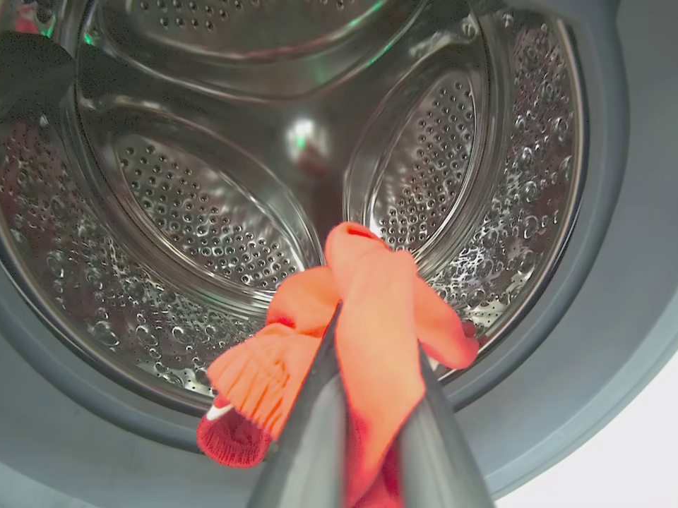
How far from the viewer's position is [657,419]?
170mm

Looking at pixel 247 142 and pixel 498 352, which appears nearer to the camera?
pixel 498 352

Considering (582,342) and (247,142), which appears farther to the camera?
(247,142)

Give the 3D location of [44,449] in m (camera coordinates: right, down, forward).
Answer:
(-0.133, 0.089, 0.160)

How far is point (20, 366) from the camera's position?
6.85 inches

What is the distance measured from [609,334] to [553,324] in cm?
2.4

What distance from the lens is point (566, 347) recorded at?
6.04 inches

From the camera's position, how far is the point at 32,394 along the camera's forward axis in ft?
0.563

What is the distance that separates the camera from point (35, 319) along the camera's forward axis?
0.200m

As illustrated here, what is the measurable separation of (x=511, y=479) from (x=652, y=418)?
0.091 m

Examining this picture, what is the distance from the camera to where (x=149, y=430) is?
8.06 inches

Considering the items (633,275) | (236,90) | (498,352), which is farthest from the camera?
(236,90)

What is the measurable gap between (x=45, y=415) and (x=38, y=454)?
0.062 feet

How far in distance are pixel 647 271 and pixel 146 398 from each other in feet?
0.917

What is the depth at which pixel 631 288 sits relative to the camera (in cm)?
13.3

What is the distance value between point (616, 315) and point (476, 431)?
9.4cm

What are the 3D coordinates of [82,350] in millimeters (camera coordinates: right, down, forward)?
(-156, 59, 221)

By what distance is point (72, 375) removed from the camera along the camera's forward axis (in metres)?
0.200

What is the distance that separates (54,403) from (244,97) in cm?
34.9

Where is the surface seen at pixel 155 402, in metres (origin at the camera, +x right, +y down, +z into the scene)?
(-0.115, 0.094, 0.224)

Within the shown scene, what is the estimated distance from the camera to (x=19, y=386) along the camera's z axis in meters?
0.168

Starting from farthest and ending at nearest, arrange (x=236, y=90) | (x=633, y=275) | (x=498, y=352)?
(x=236, y=90), (x=498, y=352), (x=633, y=275)
